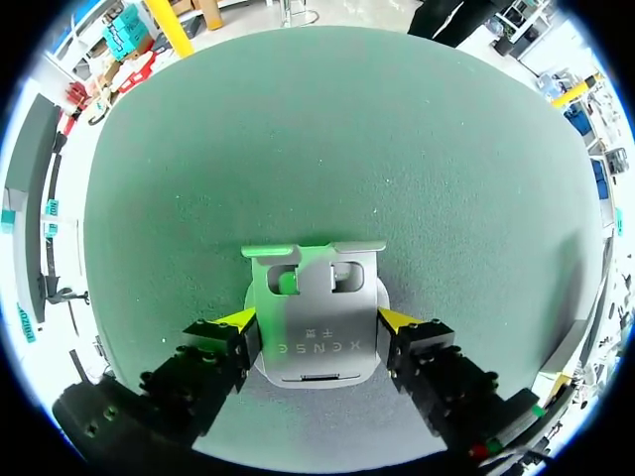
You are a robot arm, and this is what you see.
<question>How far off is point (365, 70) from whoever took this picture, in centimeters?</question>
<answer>Its depth is about 12.2 cm.</answer>
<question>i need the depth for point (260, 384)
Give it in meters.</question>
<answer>Maybe 0.104 m.</answer>
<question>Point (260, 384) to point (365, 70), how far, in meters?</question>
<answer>Looks like 0.233 m.</answer>
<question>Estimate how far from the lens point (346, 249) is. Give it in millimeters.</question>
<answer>Point (346, 249) sits about 91 mm away.</answer>
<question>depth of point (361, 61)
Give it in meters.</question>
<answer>That's 0.123 m.</answer>
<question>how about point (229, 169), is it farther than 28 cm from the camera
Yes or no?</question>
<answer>No</answer>
